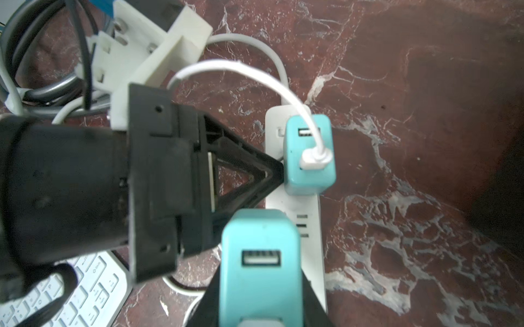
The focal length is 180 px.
[INFO] end effector lateral offset to the white power strip at (301,208): 3.2 centimeters to the right.
[INFO] the teal charger at (303,182) depth along approach from fingertips: 2.4 centimeters.
[INFO] sideways move to the teal charger at (303,182): 2.5 centimeters to the right.
[INFO] wrist image vertical delta from the gripper axis to the teal charger at (303,182): 3.3 centimeters up.
[INFO] axial distance tip to the white power strip at (301,208): 4.8 centimeters.
